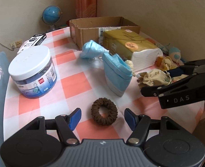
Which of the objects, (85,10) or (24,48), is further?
(85,10)

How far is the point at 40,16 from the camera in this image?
0.853m

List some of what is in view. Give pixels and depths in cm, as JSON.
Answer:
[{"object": "brown hair scrunchie", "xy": [112, 111], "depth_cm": 15.8}, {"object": "white-lidded jar", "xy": [32, 69], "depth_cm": 14.5}, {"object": "pouch", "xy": [153, 77], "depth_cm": 19.3}]

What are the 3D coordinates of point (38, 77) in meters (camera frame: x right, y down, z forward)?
(-0.113, -0.011, 0.160)

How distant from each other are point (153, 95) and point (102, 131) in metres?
0.098

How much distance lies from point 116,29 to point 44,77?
0.803ft

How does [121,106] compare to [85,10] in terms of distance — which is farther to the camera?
[85,10]

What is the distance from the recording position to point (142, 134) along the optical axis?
0.067m

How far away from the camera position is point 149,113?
0.564 ft

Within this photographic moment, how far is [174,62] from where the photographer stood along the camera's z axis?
0.294 m

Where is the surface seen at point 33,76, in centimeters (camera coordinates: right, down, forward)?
(-11.8, -1.3, 15.2)

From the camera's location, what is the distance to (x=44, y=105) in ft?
0.580

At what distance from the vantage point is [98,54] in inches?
8.46

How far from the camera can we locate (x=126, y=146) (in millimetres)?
55

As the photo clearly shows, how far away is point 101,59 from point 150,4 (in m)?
0.379

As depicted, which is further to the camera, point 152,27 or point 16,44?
point 16,44

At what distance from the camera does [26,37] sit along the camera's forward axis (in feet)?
3.017

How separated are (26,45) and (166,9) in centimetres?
56.8
